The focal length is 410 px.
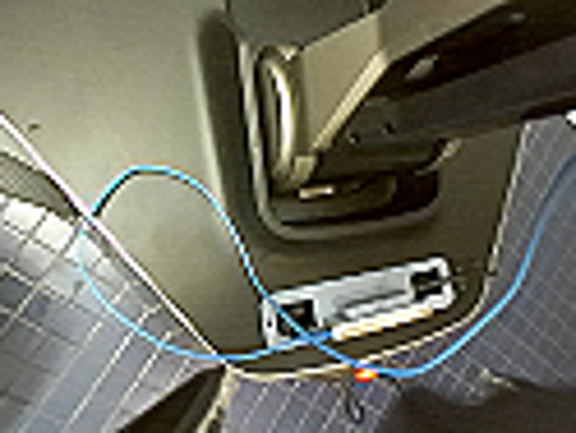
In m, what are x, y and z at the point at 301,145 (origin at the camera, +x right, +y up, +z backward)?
(0.011, 0.057, -0.335)

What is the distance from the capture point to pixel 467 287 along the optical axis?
0.483 meters

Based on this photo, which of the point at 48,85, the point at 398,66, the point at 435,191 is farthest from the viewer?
the point at 435,191

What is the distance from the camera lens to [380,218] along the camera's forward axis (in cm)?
41.9

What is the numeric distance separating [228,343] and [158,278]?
9.1cm

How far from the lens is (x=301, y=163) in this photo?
34.1 cm

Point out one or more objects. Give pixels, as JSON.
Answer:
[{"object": "blue cable", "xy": [241, 251]}]

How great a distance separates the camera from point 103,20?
0.374 meters

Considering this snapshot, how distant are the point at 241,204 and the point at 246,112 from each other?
85 millimetres

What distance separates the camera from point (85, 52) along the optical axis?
0.364 meters

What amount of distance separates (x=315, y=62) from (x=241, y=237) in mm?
172

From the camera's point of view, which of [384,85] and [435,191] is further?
[435,191]

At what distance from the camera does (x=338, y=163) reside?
0.351 metres

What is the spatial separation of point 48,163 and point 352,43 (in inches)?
10.25

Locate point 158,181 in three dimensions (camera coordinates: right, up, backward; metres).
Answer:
(-0.117, 0.031, -0.373)

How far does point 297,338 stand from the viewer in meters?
0.405

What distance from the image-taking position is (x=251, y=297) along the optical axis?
39.8 centimetres

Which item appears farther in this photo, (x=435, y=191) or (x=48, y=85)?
(x=435, y=191)
